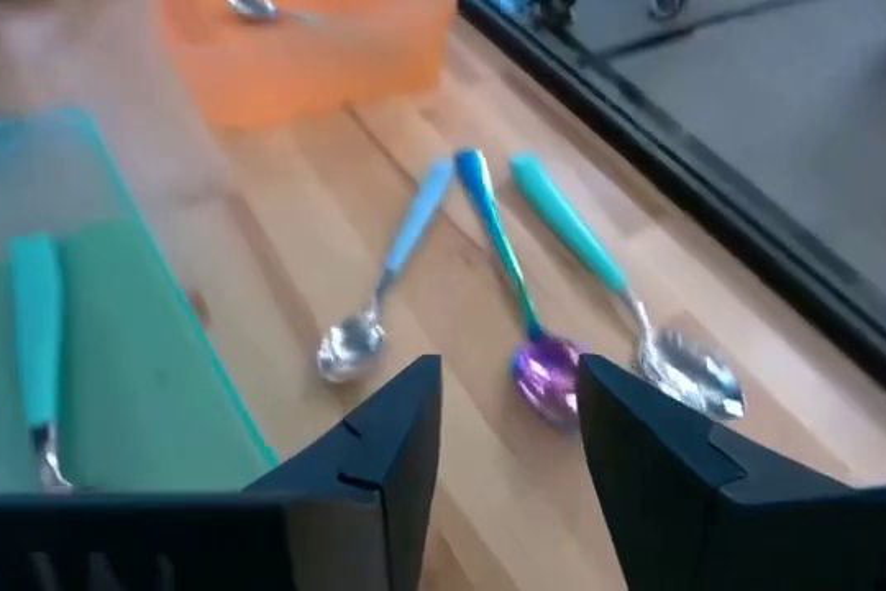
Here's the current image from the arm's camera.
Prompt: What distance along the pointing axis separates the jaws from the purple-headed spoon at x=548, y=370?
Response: roughly 0.124 m

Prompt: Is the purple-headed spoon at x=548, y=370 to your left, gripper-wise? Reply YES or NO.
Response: NO

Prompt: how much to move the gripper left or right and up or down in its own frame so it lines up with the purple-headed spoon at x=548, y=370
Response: right by 0.024 m; down by 0.064 m

